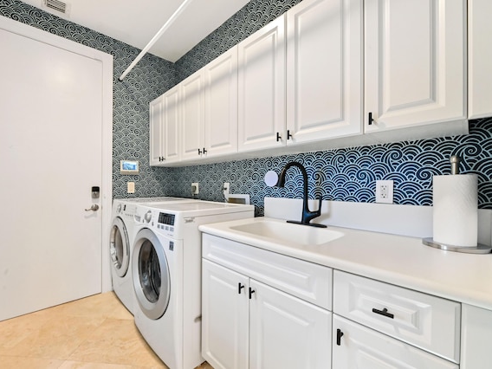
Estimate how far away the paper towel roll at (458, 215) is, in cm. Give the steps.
Opposite edges: (455, 174), (455, 246)
True size ≈ 29.0 cm
Apparent size = 246 - 174 = 72 px
Focal length ≈ 230 px
Distance from the camera = focal length * true size / apparent size = 230 * 29.0 / 72 = 92.6 cm
